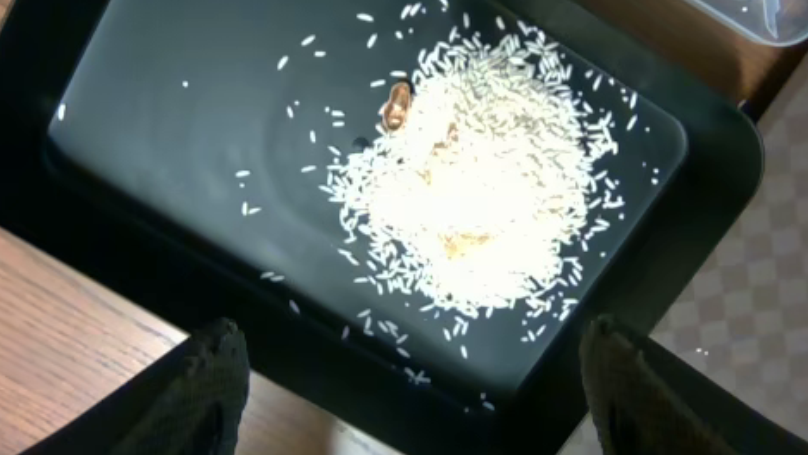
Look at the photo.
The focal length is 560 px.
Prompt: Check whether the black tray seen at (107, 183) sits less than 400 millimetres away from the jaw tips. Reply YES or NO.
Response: YES

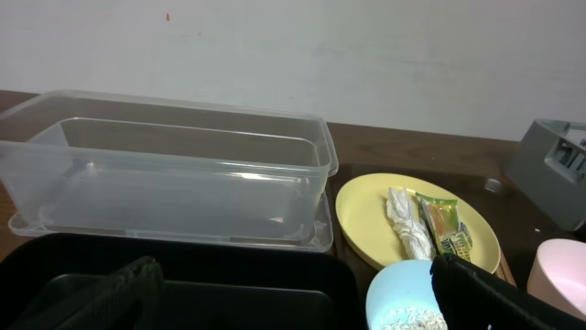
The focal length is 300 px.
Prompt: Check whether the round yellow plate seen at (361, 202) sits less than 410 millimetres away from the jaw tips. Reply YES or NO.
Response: YES

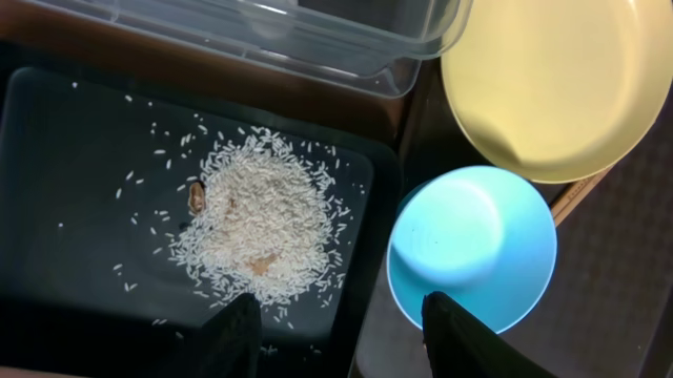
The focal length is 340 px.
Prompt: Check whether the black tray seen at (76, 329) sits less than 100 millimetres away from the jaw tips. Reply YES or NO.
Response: NO

